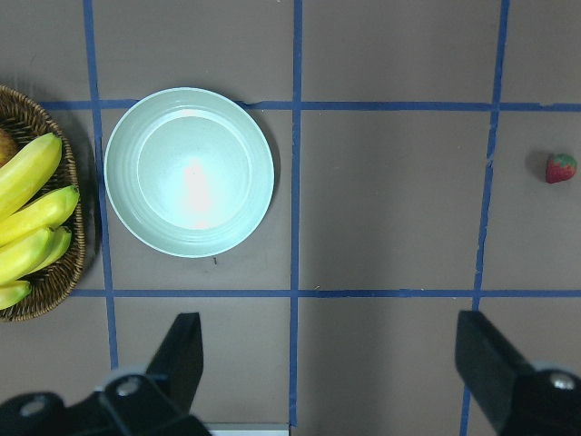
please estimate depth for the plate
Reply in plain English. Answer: Maybe 0.509 metres.
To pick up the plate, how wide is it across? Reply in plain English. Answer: About 0.194 metres.
